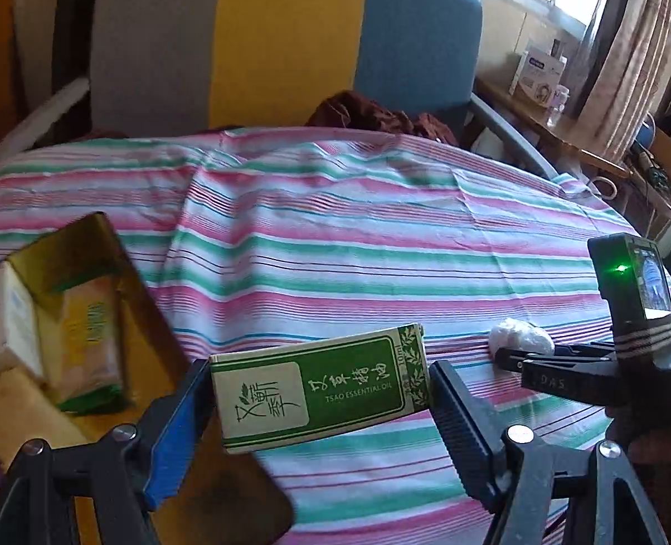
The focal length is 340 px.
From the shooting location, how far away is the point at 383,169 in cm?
44.9

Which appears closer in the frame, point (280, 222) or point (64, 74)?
point (280, 222)

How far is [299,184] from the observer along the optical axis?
1.269 feet

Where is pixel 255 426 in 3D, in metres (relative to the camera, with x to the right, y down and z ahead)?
(-0.023, 0.045, 0.091)

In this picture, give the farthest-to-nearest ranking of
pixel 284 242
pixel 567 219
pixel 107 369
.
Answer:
pixel 567 219
pixel 284 242
pixel 107 369

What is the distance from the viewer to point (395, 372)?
0.106 meters

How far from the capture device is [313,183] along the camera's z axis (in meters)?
0.394

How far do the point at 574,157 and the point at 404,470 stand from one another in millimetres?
1044

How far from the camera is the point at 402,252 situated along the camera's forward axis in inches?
13.78

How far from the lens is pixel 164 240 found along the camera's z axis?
295mm

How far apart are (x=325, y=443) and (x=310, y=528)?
5.9 centimetres

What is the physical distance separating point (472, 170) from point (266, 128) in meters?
0.346

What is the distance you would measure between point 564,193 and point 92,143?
87.4 centimetres

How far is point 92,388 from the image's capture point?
16.9 cm

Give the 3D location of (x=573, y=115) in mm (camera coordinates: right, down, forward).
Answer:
(1153, -746, 1219)

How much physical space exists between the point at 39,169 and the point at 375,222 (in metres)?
0.473

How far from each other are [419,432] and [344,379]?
0.511 feet

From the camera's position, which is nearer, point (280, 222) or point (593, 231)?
point (280, 222)

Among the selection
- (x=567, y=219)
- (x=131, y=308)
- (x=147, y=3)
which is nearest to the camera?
(x=131, y=308)

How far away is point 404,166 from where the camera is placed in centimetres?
45.5

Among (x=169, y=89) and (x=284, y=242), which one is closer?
(x=284, y=242)

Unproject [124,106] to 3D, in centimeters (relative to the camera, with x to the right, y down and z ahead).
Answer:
(-59.0, -46.9, 74.7)

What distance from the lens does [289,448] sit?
0.196 meters
